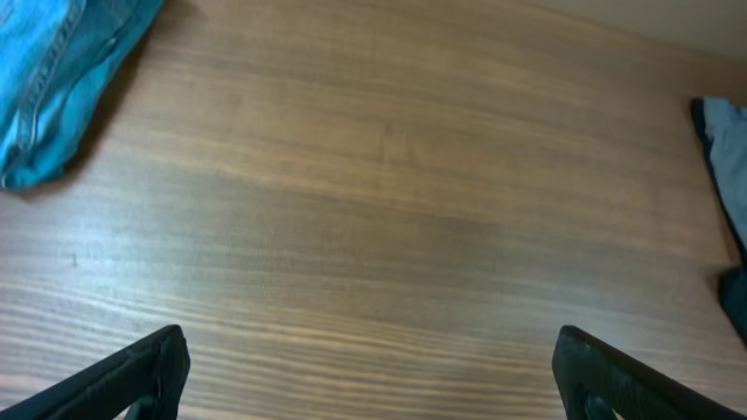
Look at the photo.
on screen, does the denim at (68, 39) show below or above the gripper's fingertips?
Above
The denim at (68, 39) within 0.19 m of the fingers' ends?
No
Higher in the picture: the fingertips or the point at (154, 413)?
The fingertips
